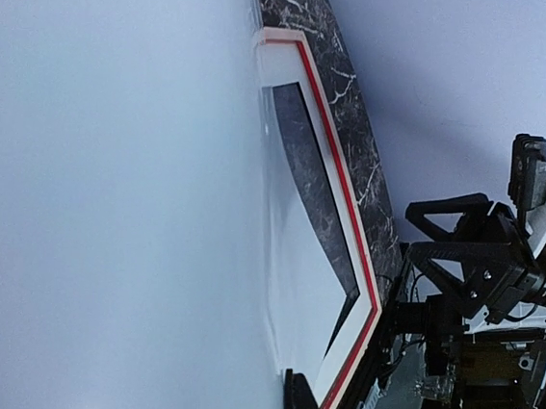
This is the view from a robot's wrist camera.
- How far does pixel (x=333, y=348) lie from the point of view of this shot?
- Roughly 38.7 cm.
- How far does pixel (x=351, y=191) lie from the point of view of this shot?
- Roughly 43.9 cm.
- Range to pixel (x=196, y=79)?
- Roughly 24.3 cm.
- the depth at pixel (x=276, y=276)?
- Roughly 31.4 cm.
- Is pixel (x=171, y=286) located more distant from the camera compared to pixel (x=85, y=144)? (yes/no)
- Yes.
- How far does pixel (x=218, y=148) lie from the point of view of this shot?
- Roughly 25.8 cm.
